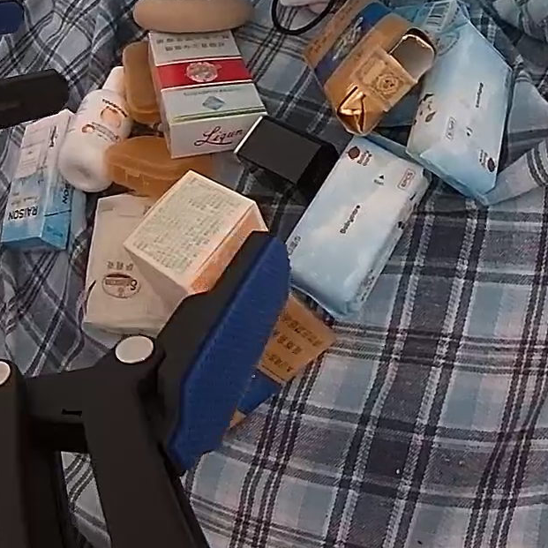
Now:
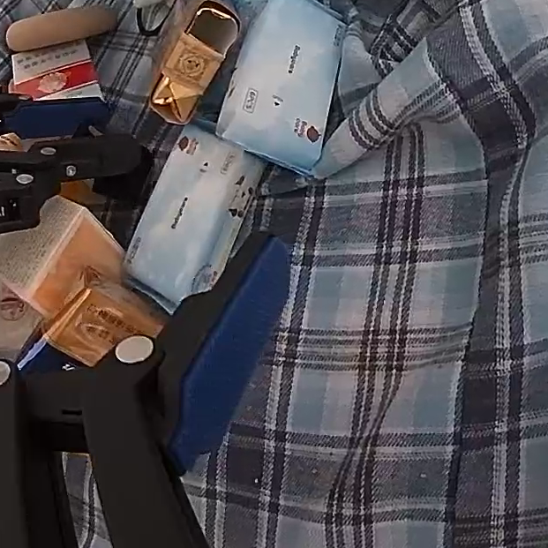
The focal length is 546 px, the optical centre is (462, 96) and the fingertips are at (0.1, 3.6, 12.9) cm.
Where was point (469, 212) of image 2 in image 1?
out of view
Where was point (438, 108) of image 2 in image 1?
out of view
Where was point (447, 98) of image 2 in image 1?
out of view
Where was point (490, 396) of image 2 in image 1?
out of view
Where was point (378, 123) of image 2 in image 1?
out of view
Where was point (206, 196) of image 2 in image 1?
[382, 206]
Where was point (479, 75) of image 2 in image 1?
out of view
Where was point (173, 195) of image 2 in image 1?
[343, 201]
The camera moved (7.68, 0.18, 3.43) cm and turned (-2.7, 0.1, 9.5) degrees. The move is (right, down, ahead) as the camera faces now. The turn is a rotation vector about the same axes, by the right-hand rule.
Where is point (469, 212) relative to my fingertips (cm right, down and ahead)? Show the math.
Match in image 1: out of view, so can't triangulate
Estimated depth ≈ 20.4 cm
Right of the camera = (x - centre x) × depth / focal length = (469 - 462) × 20.4 / 546 = 0.3 cm
Down from the camera = (y - centre y) × depth / focal length = (212 - 96) × 20.4 / 546 = 4.3 cm
Offset = (right, down, depth) - fingertips = (0.3, 4.3, 20.4) - (0.1, 3.6, 12.9) = (0.2, 0.7, 7.5) cm
Would the fingertips close on that exact spot? no
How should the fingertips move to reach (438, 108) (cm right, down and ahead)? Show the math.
Match in image 1: out of view, so can't triangulate
Estimated depth ≈ 20.1 cm
Right of the camera = (x - centre x) × depth / focal length = (438 - 462) × 20.1 / 546 = -0.9 cm
Down from the camera = (y - centre y) × depth / focal length = (108 - 96) × 20.1 / 546 = 0.4 cm
Offset = (right, down, depth) - fingertips = (-0.9, 0.4, 20.1) - (0.1, 3.6, 12.9) = (-1.0, -3.2, 7.2) cm
Would the fingertips close on that exact spot? no
